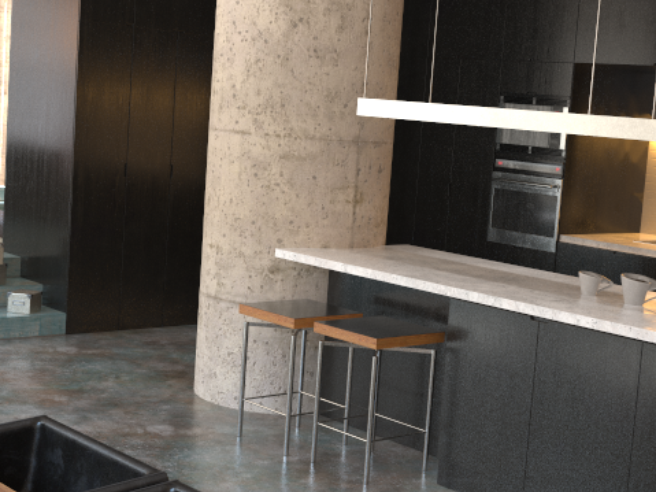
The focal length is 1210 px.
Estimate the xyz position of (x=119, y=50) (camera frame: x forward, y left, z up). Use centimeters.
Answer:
(866, 145, 137)

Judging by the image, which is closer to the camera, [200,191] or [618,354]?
[618,354]

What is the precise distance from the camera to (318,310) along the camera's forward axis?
6.23 metres

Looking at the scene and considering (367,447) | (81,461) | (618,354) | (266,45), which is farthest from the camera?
(266,45)

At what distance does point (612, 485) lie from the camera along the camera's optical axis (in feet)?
16.2

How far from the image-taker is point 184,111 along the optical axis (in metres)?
9.06

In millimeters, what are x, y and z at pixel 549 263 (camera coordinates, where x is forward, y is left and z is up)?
(8665, -1600, -128)

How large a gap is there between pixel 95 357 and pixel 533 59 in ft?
12.2

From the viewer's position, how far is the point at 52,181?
28.7 ft

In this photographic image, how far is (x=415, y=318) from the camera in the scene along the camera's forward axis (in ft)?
20.6

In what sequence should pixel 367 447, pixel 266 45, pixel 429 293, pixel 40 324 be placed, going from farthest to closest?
pixel 40 324 → pixel 266 45 → pixel 429 293 → pixel 367 447

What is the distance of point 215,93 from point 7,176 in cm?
291

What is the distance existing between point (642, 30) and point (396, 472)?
375cm

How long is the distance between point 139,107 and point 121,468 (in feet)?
18.7

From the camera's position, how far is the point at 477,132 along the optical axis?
30.1ft

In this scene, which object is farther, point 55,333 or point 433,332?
point 55,333

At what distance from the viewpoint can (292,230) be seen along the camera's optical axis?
6735 mm

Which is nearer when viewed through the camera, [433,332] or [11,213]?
[433,332]

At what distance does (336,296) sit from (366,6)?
161cm

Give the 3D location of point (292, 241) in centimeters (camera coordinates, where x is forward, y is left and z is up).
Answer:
(674, 19, 2)

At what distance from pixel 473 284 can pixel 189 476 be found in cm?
159

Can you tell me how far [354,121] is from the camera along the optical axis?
675 centimetres

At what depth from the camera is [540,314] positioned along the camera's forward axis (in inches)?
205
